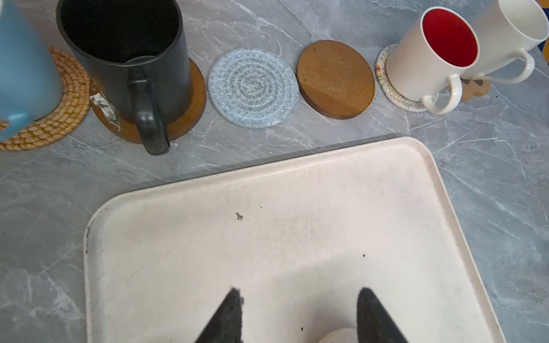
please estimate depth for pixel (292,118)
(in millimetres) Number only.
327
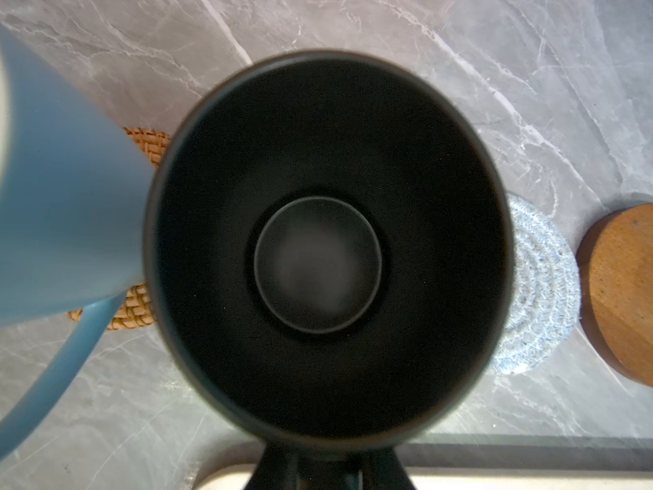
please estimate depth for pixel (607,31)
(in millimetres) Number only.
200
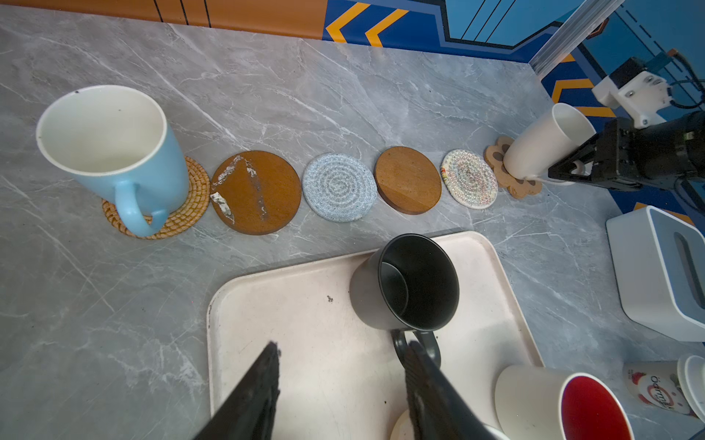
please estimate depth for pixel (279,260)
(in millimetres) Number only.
297
